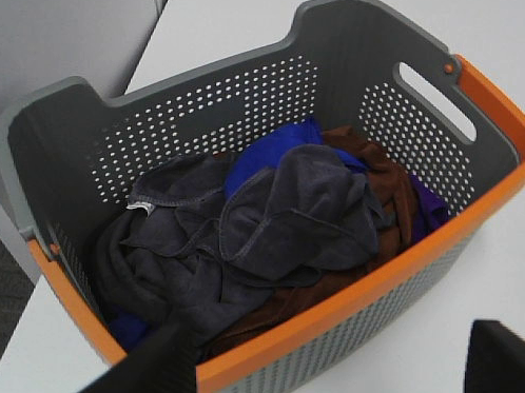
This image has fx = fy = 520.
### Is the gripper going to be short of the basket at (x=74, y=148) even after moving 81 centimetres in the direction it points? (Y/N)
N

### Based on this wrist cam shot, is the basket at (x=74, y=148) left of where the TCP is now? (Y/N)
Y

